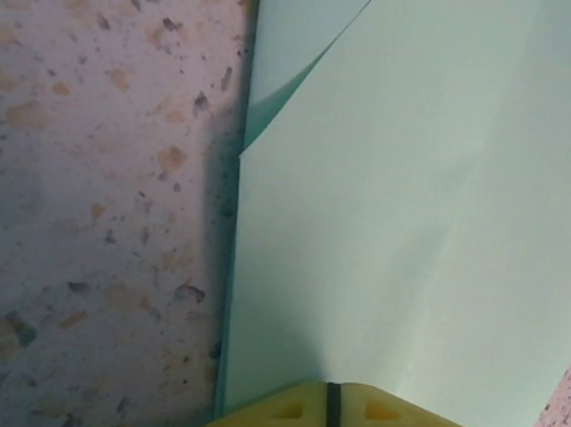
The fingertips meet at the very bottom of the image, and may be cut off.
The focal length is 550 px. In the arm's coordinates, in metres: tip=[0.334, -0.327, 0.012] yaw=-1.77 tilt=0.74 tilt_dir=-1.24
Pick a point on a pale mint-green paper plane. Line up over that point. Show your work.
Pale mint-green paper plane: pixel (408, 254)
Spot straight below the gripper: (322, 404)
Gap right in the picture ≈ 0.018 m
Gap up in the picture ≈ 0.025 m
Picture right, in the arm's axes = (cos(yaw), sin(yaw)) = (cos(-1.77), sin(-1.77)) = (-0.198, -0.980)
Picture up, in the arm's axes = (-sin(yaw), cos(yaw)) = (0.980, -0.198)
Move = gap right × picture right + gap up × picture up = 0.018 × (-0.198, -0.980) + 0.025 × (0.980, -0.198) = (0.021, -0.023) m
Target = tip + move = (0.334, -0.327) + (0.021, -0.023) = (0.355, -0.350) m
Length of the move = √(0.021² + (-0.023)²) = 0.031 m
Lined up before moving (within 0.02 m)? 0.031 ≥ 0.02, so no
